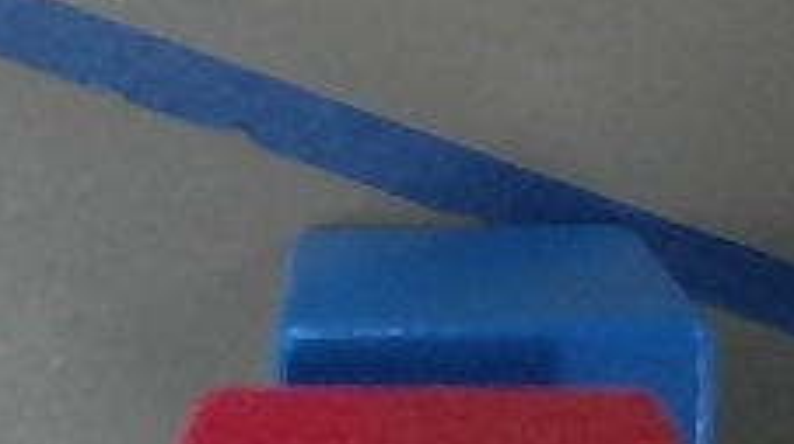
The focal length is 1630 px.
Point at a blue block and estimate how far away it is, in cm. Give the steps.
Location: (519, 302)
Edges: (290, 270), (714, 364)
Size in the image = √((714 - 290)² + (364 - 270)²) = 434 px
Actual size ≈ 5.5 cm
Distance from the camera = focal length × actual size / size in the image = 1630 × 5.5 / 434 = 20.7 cm
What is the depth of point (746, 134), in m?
0.226
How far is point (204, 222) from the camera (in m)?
0.230
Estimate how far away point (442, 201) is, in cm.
22.9
